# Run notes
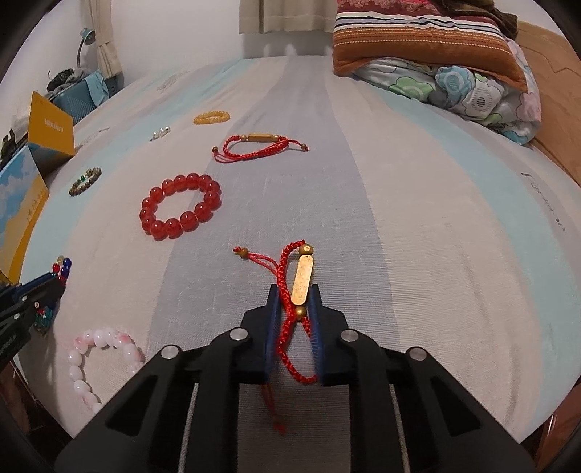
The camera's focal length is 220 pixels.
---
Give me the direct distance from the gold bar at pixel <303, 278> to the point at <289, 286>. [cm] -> 1.1 cm
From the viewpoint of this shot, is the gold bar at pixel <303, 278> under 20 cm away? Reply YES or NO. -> YES
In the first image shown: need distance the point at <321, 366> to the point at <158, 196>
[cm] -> 19.1 cm
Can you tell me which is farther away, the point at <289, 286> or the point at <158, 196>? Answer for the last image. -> the point at <158, 196>
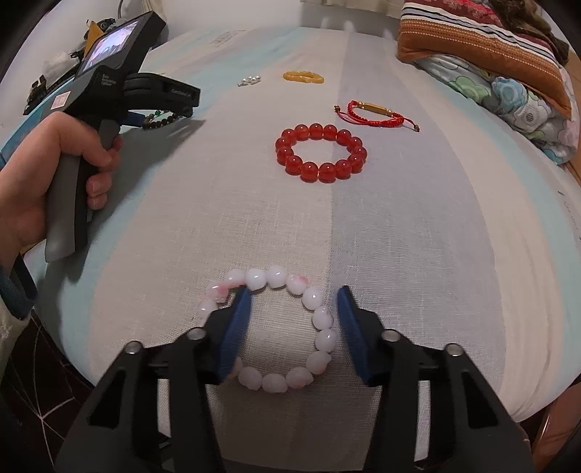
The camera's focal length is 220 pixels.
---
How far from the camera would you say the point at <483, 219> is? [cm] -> 15.1 cm
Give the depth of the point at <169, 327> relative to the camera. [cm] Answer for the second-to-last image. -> 10.7 cm
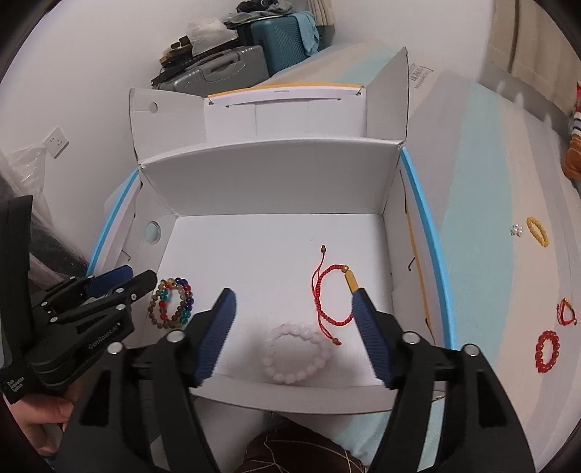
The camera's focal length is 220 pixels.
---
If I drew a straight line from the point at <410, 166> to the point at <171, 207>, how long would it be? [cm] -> 33.3 cm
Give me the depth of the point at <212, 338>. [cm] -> 7.9 cm
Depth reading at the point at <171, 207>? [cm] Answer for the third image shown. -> 31.5 cm
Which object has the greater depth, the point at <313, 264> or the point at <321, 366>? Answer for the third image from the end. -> the point at <313, 264>
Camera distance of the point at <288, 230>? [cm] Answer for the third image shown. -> 30.0 cm
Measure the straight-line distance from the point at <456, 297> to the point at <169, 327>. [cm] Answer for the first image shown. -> 18.1 cm
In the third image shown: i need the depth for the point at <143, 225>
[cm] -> 26.0 cm
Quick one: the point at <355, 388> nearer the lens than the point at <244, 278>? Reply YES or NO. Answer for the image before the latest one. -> YES
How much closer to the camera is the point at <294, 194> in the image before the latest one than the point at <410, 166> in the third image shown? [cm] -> 3.2 cm
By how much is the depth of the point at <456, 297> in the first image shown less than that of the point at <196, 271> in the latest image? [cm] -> 16.5 cm
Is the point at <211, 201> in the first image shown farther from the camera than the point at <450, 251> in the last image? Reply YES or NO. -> NO
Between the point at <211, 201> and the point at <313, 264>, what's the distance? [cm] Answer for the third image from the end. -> 9.6 cm
